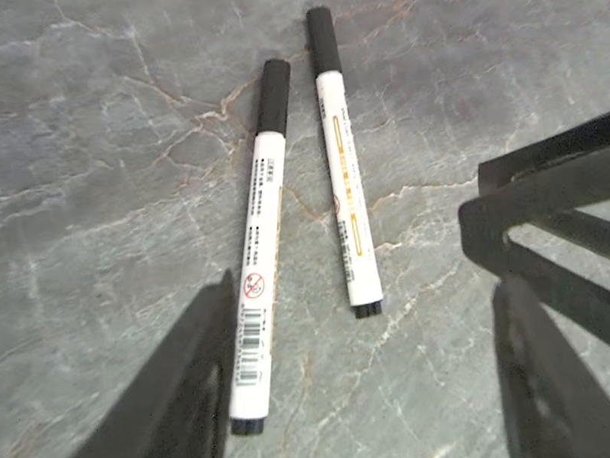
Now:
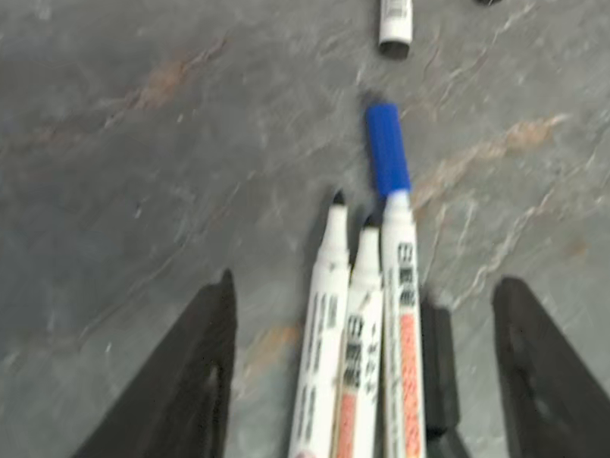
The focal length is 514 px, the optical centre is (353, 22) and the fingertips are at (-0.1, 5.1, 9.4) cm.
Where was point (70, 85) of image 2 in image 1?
out of view
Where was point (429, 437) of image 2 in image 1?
out of view
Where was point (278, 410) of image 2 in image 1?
out of view
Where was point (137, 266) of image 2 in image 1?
out of view
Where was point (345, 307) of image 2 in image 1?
out of view
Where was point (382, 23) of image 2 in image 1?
[233, 389]
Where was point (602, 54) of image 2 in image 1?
[488, 349]
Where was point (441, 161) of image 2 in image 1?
out of view
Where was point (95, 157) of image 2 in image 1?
out of view
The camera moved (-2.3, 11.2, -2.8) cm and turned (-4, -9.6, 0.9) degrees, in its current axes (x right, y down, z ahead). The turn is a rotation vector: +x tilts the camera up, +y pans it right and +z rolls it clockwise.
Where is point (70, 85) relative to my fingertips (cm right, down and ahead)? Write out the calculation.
Same point in image 1: out of view, so can't triangulate
Depth ≈ 19.4 cm
Right of the camera ≈ -10.7 cm
Down from the camera ≈ 2.2 cm
Offset = (right, down, depth) − fingertips = (-10.7, 2.2, 19.4) − (-0.1, 5.1, 9.4) = (-10.6, -2.9, 10.0) cm
Between the fingers? no
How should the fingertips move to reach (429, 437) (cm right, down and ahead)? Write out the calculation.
Same point in image 1: out of view, so can't triangulate
Depth ≈ 17.8 cm
Right of the camera ≈ 2.6 cm
Down from the camera ≈ 13.5 cm
Offset = (right, down, depth) − fingertips = (2.6, 13.5, 17.8) − (-0.1, 5.1, 9.4) = (2.7, 8.4, 8.4) cm
Between the fingers? no
